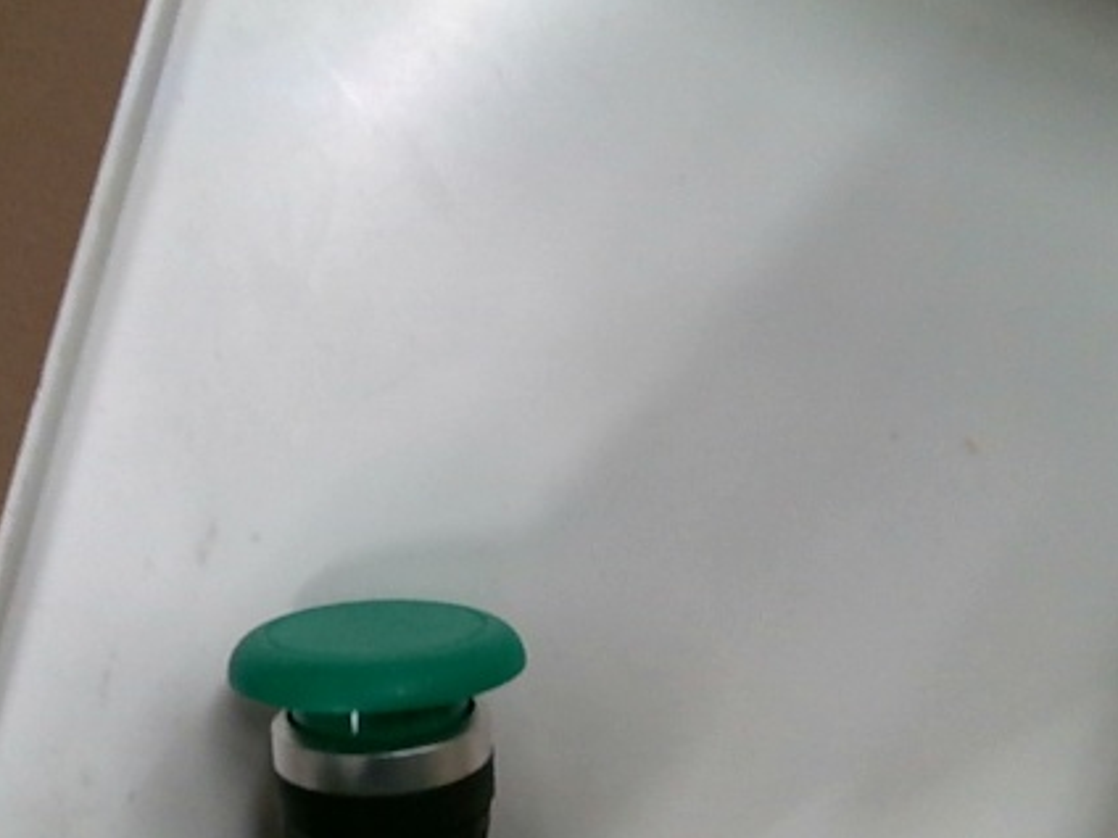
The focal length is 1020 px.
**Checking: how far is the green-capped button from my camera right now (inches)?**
5.0 inches

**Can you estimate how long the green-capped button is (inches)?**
1.4 inches

